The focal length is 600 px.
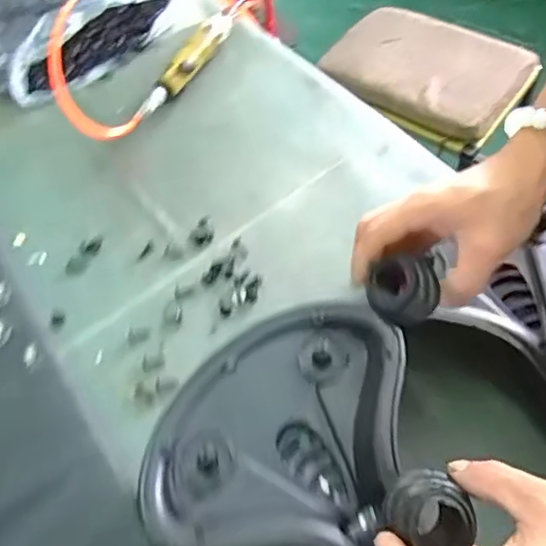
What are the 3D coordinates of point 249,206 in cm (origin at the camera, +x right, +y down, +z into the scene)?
(-2.8, -8.0, 69.2)

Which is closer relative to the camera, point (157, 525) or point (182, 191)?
point (157, 525)

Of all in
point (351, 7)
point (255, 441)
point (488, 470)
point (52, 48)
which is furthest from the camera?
point (351, 7)

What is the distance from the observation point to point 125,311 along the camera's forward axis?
0.639 metres

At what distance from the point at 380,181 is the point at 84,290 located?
13.99 inches

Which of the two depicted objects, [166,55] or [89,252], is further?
[166,55]

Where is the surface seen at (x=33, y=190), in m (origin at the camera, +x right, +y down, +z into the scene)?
(-0.298, -0.106, 0.738)

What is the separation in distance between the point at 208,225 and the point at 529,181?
14.85 inches

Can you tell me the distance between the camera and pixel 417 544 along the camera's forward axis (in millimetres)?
343

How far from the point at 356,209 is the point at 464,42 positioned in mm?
598

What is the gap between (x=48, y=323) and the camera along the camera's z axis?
0.635m

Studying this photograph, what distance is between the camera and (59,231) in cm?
70.0

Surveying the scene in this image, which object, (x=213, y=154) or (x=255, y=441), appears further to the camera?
(x=213, y=154)

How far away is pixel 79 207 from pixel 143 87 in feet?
0.722

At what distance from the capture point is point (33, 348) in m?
0.614

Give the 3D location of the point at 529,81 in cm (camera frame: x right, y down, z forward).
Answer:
(45.4, -34.0, 102.1)

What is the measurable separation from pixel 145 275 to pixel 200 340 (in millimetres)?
102

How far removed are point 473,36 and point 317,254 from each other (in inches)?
27.06

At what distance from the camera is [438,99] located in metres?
1.015

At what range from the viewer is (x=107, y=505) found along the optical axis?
0.546 metres

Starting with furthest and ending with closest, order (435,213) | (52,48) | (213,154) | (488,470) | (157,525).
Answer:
(52,48)
(213,154)
(157,525)
(435,213)
(488,470)

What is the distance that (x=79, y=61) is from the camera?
0.846m

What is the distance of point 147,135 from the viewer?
74.8 centimetres
